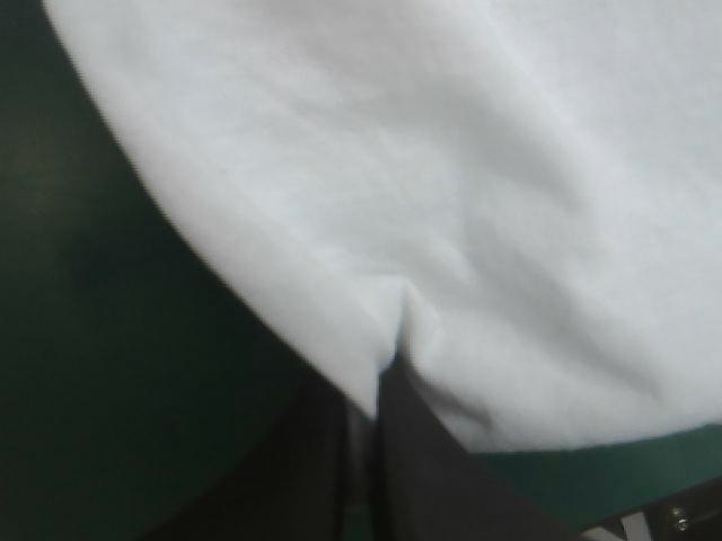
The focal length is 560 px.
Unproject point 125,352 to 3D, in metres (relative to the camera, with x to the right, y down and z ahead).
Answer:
(-0.045, 0.021, 0.109)

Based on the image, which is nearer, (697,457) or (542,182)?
(542,182)

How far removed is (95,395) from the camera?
0.11m

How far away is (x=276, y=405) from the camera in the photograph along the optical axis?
117 mm

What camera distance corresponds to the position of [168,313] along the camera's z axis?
0.11 meters

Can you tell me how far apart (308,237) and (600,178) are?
52mm

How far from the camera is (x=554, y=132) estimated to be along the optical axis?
0.308 feet

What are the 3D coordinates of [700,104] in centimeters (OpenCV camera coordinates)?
(6.0, -2.4, 9.8)

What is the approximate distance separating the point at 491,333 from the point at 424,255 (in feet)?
0.07

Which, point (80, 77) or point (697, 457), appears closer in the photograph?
point (80, 77)

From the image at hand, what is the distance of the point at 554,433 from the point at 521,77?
6.9 cm

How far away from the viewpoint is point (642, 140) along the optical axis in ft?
0.33

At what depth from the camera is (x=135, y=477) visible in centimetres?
12.1

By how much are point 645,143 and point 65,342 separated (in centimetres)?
11.3

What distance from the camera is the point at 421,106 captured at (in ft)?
0.30

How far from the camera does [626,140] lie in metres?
0.10

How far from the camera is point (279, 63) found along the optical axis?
88mm

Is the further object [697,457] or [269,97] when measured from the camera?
[697,457]

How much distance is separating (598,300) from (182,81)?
0.08 metres

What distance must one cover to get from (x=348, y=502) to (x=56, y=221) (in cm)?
7.4

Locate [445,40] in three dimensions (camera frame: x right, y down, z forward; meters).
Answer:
(0.014, -0.031, 0.086)
